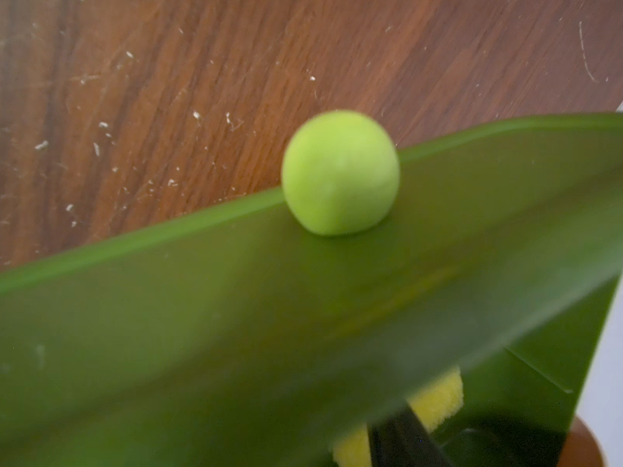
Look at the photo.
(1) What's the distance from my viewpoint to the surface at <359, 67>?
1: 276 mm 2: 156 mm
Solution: 2
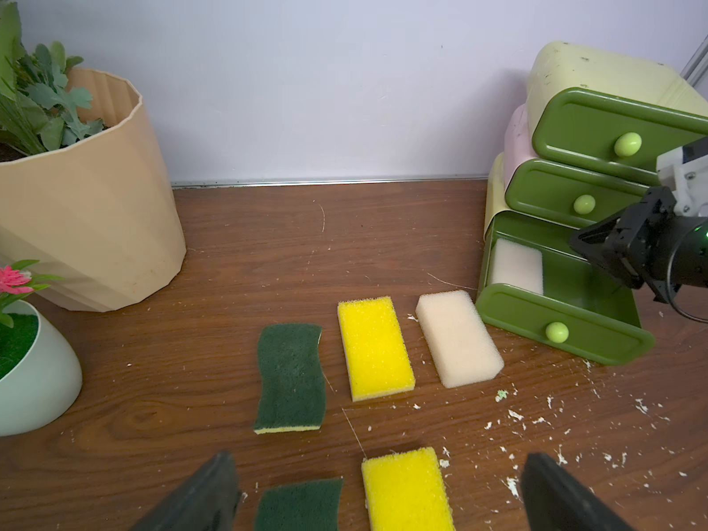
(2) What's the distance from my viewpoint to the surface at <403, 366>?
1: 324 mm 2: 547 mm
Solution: 1
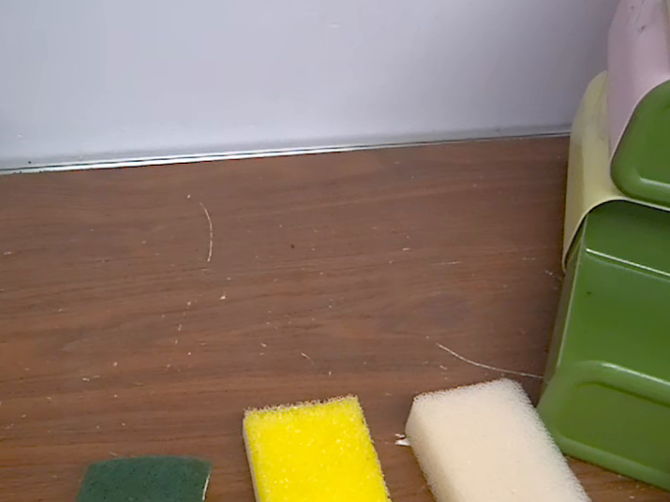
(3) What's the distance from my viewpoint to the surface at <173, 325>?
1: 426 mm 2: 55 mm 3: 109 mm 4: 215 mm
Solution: 1
